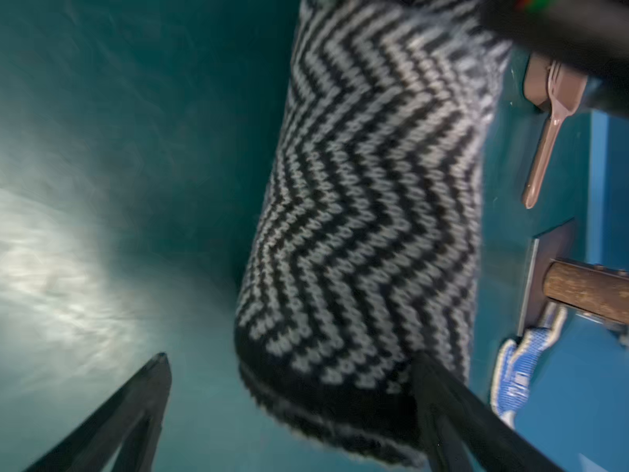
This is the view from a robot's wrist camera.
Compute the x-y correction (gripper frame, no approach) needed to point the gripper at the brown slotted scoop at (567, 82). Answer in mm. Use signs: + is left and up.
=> (-291, 90)
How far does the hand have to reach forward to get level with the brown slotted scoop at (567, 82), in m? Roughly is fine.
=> 0.25
